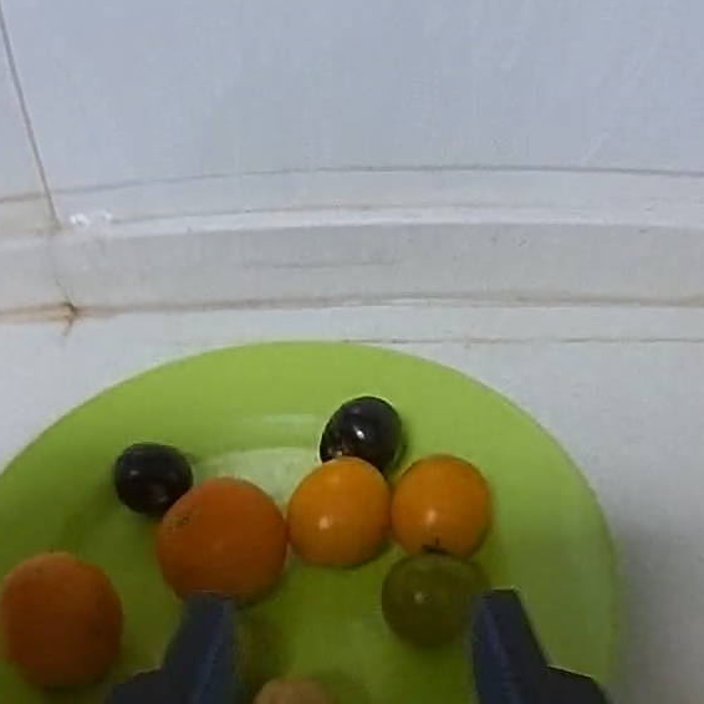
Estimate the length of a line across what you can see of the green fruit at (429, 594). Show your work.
Physical span: about 2.7 cm
Edges: (405, 641), (448, 558)
Apparent span = sqrt((448 - 405)^2 + (641 - 558)^2) = 93 px
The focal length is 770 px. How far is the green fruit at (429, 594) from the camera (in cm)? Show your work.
Distance from the camera = focal length * physical span / apparent span = 770 * 2.7 / 93 = 22.4 cm
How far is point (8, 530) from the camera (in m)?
0.248
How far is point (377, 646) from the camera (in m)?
0.221
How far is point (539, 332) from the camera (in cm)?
33.4
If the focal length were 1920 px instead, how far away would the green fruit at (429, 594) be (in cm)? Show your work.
Distance from the camera = focal length * physical span / apparent span = 1920 * 2.7 / 93 = 55.7 cm
